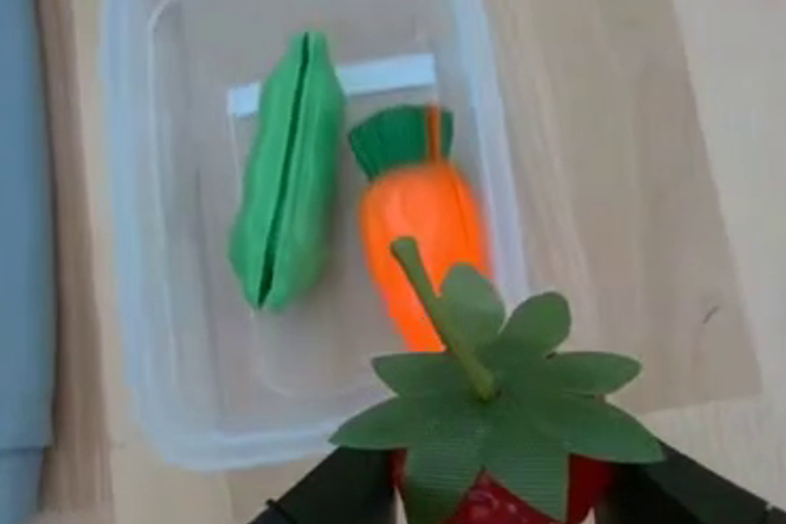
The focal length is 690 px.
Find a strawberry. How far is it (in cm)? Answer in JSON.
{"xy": [505, 435], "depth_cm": 9.0}
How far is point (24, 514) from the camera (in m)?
0.251
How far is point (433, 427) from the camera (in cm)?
9.2
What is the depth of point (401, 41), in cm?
26.4
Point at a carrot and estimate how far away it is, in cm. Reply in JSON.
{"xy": [416, 201], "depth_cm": 21.5}
